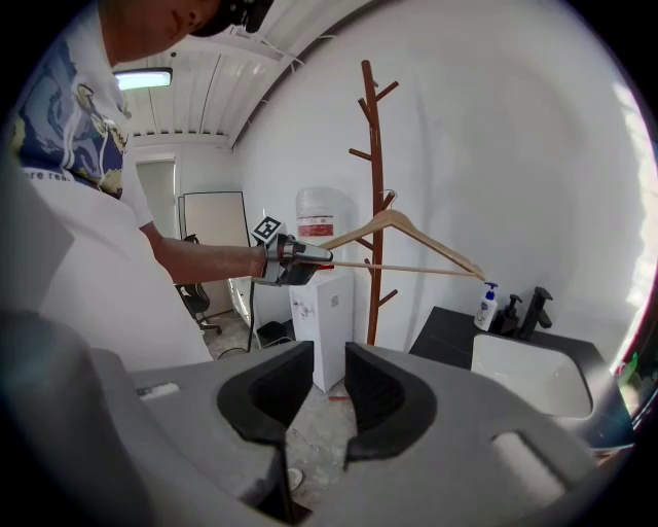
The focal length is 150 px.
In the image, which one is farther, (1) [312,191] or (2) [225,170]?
(2) [225,170]

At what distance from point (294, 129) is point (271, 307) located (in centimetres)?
157.9

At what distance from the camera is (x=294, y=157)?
3.618 ft

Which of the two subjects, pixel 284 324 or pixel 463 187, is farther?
pixel 284 324

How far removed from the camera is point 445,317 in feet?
1.702

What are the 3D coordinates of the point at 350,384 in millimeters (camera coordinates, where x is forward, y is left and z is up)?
(91, -14, -84)

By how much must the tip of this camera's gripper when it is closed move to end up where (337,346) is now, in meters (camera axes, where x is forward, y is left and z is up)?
(0.813, -0.055, -0.471)

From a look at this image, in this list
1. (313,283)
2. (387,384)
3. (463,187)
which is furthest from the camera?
(313,283)

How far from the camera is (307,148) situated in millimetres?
976

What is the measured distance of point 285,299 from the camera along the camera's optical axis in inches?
57.29

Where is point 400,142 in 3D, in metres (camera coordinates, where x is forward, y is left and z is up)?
(0.556, -0.315, 0.545)

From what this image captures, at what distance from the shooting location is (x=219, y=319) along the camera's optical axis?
1755mm

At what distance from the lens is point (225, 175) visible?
7.290ft

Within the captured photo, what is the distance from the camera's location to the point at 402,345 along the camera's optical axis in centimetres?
76.1

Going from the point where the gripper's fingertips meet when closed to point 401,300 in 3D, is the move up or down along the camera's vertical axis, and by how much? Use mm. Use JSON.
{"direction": "down", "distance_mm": 128}

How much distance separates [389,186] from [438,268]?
0.426 meters

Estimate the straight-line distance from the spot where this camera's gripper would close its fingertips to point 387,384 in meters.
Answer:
0.057

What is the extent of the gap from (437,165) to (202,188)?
3.103 m

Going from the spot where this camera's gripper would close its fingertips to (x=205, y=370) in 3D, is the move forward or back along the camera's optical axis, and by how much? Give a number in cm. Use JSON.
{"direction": "back", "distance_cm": 5.2}

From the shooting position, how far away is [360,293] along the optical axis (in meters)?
0.908

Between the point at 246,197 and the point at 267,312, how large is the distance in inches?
72.04

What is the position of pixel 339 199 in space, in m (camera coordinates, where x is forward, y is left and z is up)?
(0.785, -0.051, 0.344)

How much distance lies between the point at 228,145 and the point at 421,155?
330.7cm

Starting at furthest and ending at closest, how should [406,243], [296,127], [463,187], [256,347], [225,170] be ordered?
[225,170]
[256,347]
[296,127]
[406,243]
[463,187]

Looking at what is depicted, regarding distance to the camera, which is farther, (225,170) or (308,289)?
(225,170)

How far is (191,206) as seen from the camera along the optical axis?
176.4 cm

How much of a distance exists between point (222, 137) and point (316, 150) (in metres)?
2.689
